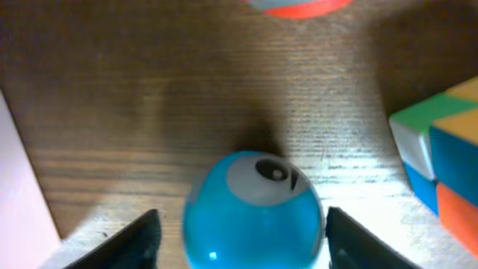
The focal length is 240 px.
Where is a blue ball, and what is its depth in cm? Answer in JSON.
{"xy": [252, 228], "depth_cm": 7.8}
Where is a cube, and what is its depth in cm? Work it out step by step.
Position in the image: (412, 120)
Opposite edges: (404, 161), (444, 94)
Apparent span = sqrt((444 - 404)^2 + (161 - 94)^2) = 78 px
Actual span: about 3.4 cm
Depth = focal length * actual span / apparent span = 240 * 3.4 / 78 = 10.5 cm
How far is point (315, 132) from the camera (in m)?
0.12
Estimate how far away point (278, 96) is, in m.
0.12
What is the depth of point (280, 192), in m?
0.08
